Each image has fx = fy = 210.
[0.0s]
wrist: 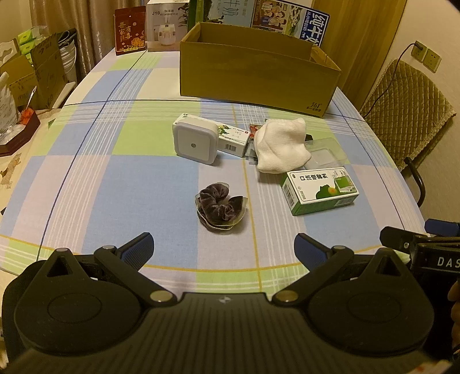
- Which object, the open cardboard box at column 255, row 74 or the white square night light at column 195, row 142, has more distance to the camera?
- That would be the open cardboard box.
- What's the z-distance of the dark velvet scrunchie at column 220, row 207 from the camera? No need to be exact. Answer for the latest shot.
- The dark velvet scrunchie at column 220, row 207 sits about 245 millimeters away.
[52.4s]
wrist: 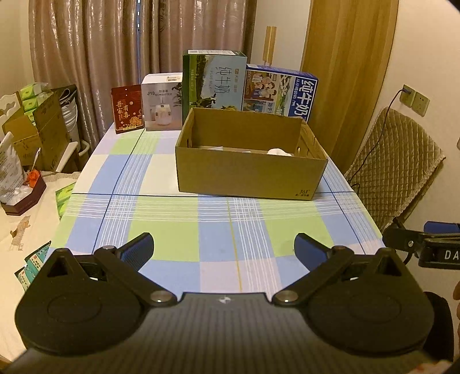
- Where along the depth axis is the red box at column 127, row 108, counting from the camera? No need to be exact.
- Looks like 651 millimeters.
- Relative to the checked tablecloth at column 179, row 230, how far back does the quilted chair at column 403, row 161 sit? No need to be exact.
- The quilted chair at column 403, row 161 is 270 millimeters farther back.
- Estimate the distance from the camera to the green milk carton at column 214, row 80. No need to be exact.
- 635 millimeters or so.
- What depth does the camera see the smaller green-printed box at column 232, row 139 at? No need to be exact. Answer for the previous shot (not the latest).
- The smaller green-printed box at column 232, row 139 sits about 332 millimeters away.
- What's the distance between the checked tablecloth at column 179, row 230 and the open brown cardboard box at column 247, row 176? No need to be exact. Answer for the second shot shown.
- About 189 millimeters.
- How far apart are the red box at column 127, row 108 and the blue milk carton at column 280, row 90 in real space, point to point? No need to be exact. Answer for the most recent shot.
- About 546 millimeters.
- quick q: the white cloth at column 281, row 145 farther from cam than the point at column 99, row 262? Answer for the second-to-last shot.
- Yep
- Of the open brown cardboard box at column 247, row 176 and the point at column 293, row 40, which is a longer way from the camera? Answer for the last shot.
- It would be the point at column 293, row 40.
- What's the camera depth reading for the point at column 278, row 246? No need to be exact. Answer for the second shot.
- The camera is 420 millimeters from the point at column 278, row 246.
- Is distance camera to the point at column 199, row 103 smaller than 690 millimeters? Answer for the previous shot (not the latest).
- Yep
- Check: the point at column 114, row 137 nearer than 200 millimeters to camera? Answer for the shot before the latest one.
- Nope
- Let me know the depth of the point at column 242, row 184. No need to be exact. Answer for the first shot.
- It's about 314 millimeters away.
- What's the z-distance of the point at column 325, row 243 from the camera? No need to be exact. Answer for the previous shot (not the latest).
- The depth is 268 millimeters.
